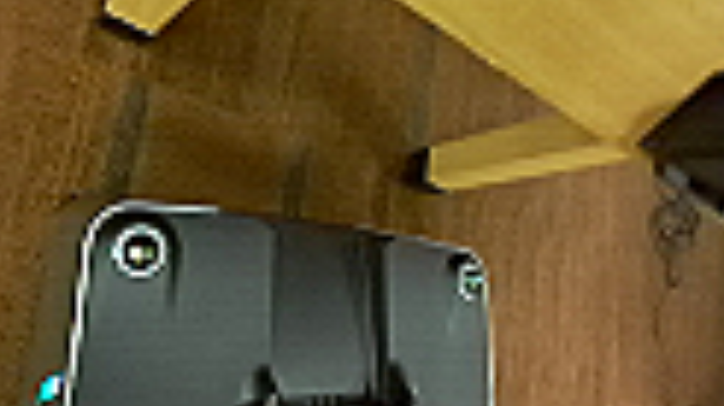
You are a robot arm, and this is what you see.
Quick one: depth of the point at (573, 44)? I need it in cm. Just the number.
34.7
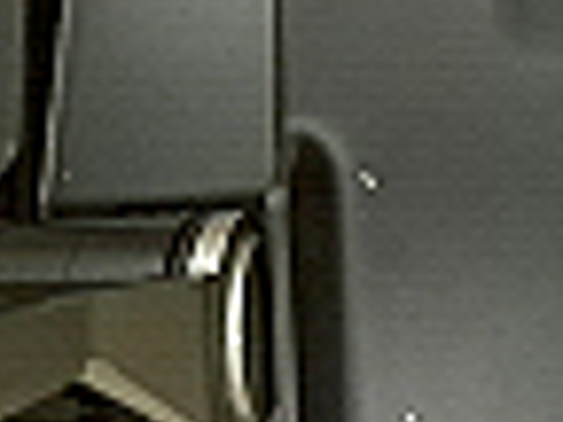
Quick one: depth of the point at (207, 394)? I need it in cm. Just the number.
33.0
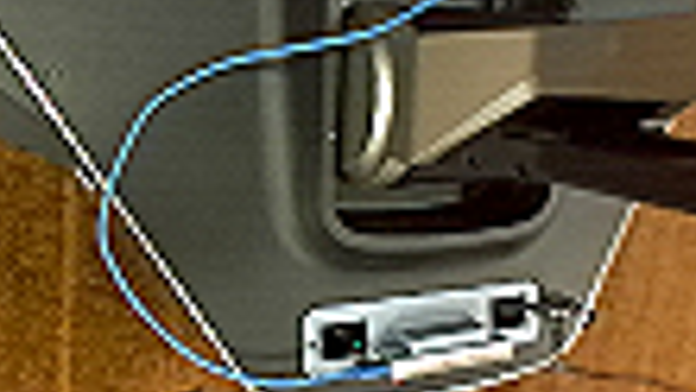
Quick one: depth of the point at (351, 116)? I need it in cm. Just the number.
37.7
